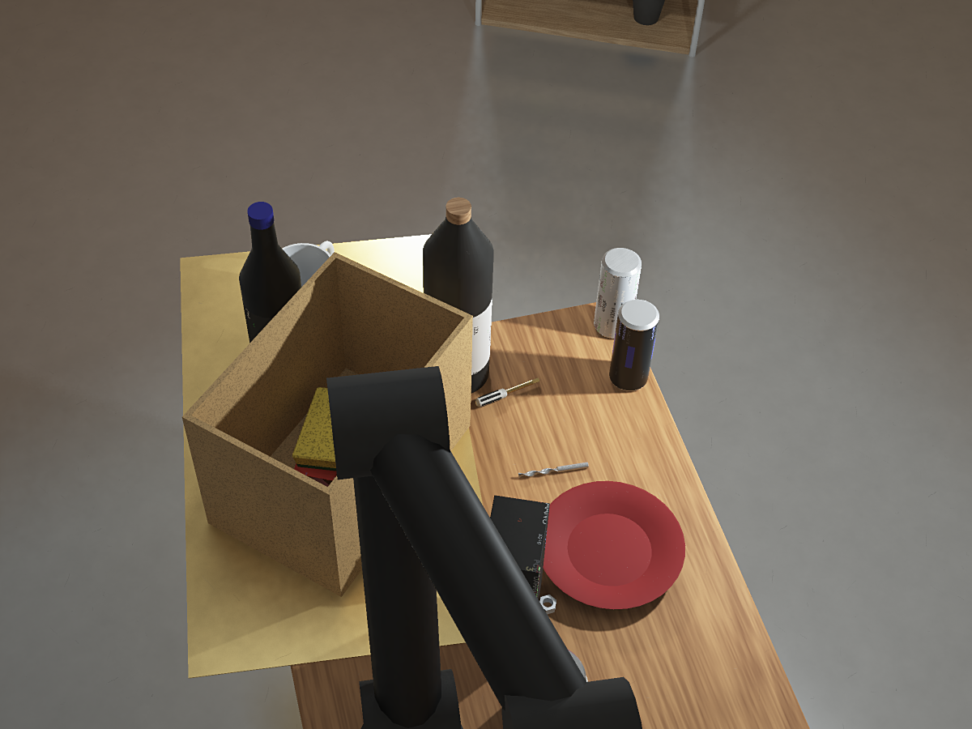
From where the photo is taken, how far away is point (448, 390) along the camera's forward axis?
5.532 feet

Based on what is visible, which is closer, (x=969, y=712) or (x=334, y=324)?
(x=334, y=324)

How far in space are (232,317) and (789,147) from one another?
66.10 inches

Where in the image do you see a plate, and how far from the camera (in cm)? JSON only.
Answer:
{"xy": [612, 545], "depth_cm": 170.8}

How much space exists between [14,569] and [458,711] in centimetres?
128.6

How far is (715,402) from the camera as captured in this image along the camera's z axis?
8.853 feet

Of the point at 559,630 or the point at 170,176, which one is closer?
the point at 559,630

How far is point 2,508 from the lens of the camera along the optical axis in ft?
8.22

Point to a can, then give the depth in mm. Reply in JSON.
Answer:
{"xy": [616, 287], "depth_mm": 1840}

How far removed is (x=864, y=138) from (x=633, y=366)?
162.0 cm

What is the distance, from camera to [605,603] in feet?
5.39

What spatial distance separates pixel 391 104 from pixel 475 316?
160.6cm

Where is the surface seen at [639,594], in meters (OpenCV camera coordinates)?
(0.184, 0.275, 1.655)

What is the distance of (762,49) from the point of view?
11.136 ft

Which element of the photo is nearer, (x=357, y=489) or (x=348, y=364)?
(x=357, y=489)

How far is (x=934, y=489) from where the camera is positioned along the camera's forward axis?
101.57 inches

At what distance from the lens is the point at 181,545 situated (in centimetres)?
246.6

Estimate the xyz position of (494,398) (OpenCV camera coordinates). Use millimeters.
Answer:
(11, 46, 1840)

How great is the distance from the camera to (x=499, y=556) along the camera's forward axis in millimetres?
1140
